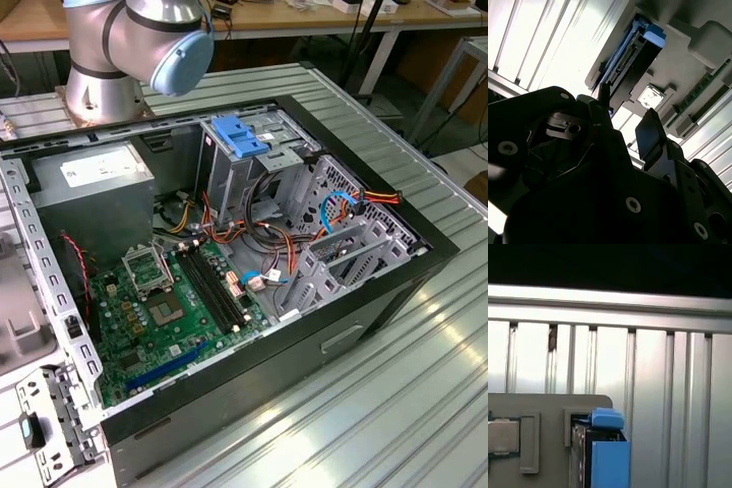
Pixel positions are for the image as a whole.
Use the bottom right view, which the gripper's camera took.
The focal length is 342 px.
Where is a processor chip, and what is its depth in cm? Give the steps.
Location: (502, 435)
Endpoints: (501, 418), (501, 455)
Apparent span = 455 - 418 = 37 px
True span: about 3.5 cm
Depth = focal length * true span / apparent span = 342 * 3.5 / 37 = 32.4 cm
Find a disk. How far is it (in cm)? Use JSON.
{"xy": [600, 461], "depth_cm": 18.1}
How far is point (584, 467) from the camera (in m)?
0.188
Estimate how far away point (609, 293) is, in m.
0.346
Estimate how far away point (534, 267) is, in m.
1.159
